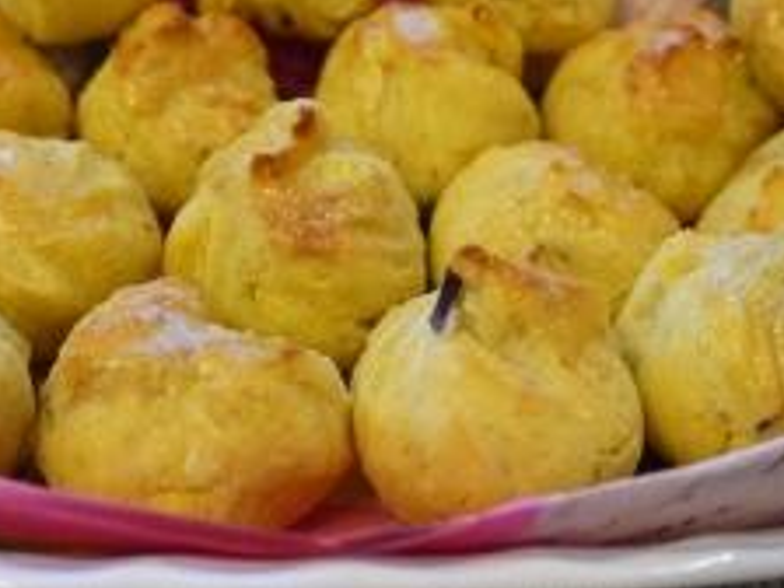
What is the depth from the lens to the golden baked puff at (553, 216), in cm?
22.1
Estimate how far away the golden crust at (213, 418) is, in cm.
19.3
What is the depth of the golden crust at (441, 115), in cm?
24.7
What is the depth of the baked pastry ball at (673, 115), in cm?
25.0
